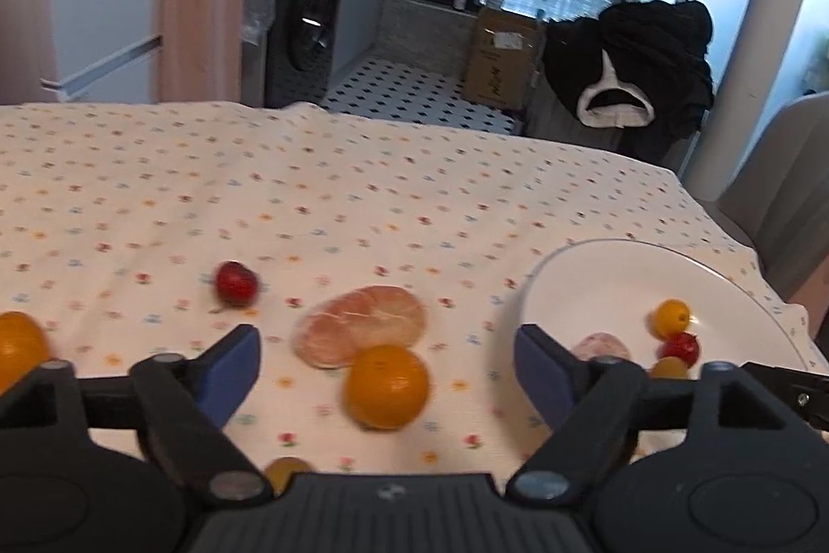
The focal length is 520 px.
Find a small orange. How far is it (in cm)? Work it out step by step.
Position in the image: (388, 378)
Endpoints: (345, 381), (428, 393)
Span in pixels = sqrt((428 - 345)**2 + (393 - 381)**2) = 84 px
True span ~ 3.7 cm
Depth = focal length * true span / span in pixels = 520 * 3.7 / 84 = 22.9 cm
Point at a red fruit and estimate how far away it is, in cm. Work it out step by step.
Position in the image: (238, 286)
Endpoints: (236, 262), (236, 307)
Span in pixels = 307 - 262 = 45 px
True span ~ 2.4 cm
Depth = focal length * true span / span in pixels = 520 * 2.4 / 45 = 27.7 cm
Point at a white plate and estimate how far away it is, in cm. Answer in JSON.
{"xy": [595, 286], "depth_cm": 30.1}
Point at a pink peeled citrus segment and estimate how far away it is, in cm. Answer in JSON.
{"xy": [373, 315], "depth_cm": 26.5}
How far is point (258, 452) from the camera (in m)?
0.205
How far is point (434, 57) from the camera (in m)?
2.707
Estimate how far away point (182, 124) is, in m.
0.428
